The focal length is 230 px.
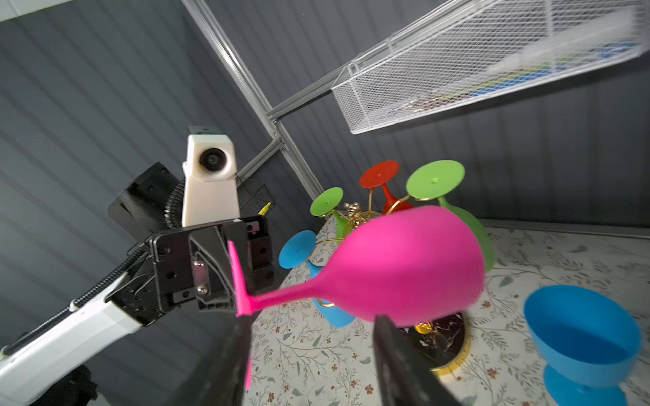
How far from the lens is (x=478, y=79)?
35.4 centimetres

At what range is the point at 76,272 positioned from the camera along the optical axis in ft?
1.833

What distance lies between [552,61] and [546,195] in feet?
1.065

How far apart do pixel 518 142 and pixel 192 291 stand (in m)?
0.599

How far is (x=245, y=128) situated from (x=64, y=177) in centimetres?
49.0

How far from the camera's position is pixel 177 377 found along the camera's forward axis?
69.7 cm

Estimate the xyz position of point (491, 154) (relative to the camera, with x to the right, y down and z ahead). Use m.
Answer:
(0.388, -0.089, 0.494)

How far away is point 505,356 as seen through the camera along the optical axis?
381 mm

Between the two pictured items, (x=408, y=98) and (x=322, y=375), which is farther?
(x=322, y=375)

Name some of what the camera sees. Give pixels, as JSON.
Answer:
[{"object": "matte pink wine glass", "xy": [405, 263]}]

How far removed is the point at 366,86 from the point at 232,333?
17.50 inches

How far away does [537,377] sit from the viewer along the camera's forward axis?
1.133 feet

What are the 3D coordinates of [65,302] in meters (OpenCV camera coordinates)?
(-0.597, 0.237, 0.548)

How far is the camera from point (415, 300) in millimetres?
137

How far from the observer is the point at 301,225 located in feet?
3.238

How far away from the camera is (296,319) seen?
2.250 feet

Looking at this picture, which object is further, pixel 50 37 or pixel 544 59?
pixel 50 37
